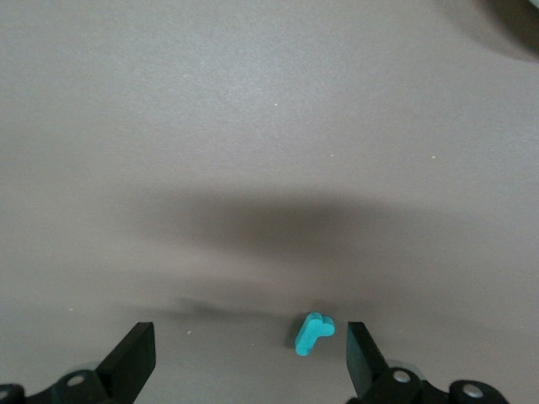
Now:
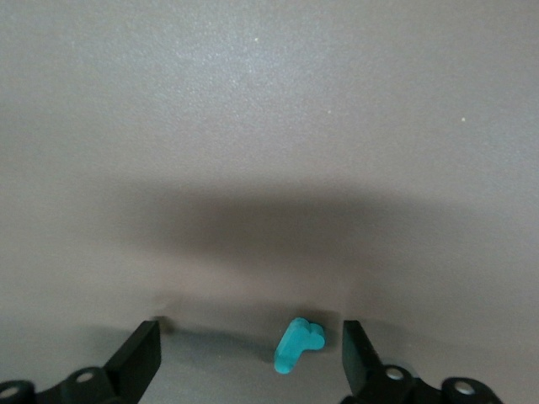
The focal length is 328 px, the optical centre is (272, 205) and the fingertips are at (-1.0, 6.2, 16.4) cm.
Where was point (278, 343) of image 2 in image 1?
[297, 332]
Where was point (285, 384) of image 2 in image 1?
[305, 363]
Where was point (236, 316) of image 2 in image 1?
[253, 305]
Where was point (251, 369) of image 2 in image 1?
[276, 352]
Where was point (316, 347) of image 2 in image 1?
[328, 334]
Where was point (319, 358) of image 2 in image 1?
[331, 343]
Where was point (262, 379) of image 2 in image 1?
[284, 359]
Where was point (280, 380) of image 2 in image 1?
[301, 360]
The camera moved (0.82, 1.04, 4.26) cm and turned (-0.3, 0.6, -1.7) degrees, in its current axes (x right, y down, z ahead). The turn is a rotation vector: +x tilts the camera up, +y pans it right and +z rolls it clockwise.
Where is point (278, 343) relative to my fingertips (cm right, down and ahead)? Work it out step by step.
In image 1: (297, 332)
Lens distortion: small
With the camera's turn undone = (297, 332) rotated by (0.3, -0.6, 1.7) degrees = (290, 331)
Parallax in x = 290 - 278 = 12 px
Pixels from centre = 290 - 272 = 18 px
Depth = (focal length * move right - pixels from centre * move ahead) / parallax = (328 * 0.82 - 18 * 4.26) / 12 = (268.96 - 76.68) / 12 = 192.28 / 12 = 16.0 cm
Right of the camera = (x - centre x) * depth / focal length = (278 - 272) * 16.0 / 328 = 0.3 cm
Down from the camera = (y - centre y) * depth / focal length = (343 - 205) * 16.0 / 328 = 6.7 cm
From the fingertips = (right, down, depth) - fingertips = (0.3, 6.7, 16.0) - (-1.0, 6.2, 16.4) = (1.3, 0.5, -0.4) cm
Between the fingers? yes
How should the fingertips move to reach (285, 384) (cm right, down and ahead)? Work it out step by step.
In image 1: (305, 363)
Lens distortion: small
With the camera's turn undone = (305, 363) rotated by (0.3, -0.6, 1.7) degrees = (297, 362)
Parallax in y = 362 - 384 = -22 px
Pixels from centre = 362 - 205 = 157 px
Depth = (focal length * move down - pixels from centre * move ahead) / parallax = (328 * 1.04 - 157 * 4.26) / (-22) = (341.12 - 668.82) / (-22) = -327.7 / (-22) = 14.9 cm
Right of the camera = (x - centre x) * depth / focal length = (285 - 272) * 14.9 / 328 = 0.6 cm
Down from the camera = (y - centre y) * depth / focal length = (384 - 205) * 14.9 / 328 = 8.1 cm
From the fingertips = (right, down, depth) - fingertips = (0.6, 8.1, 14.9) - (-1.0, 6.2, 16.4) = (1.6, 1.9, -1.5) cm
Between the fingers? no
